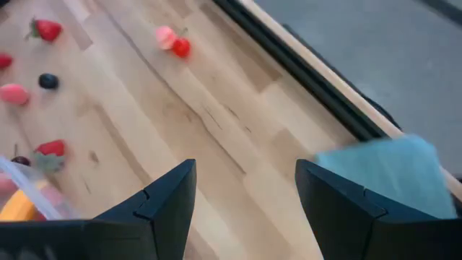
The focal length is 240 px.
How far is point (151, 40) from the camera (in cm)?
35.8
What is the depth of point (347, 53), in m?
1.198
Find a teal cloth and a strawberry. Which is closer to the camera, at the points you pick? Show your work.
Teal cloth: pixel (390, 165), depth ≈ 24.5 cm
Strawberry: pixel (45, 29), depth ≈ 36.8 cm
Comparison: 24.5 < 36.8
Answer: teal cloth
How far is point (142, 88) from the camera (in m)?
0.339
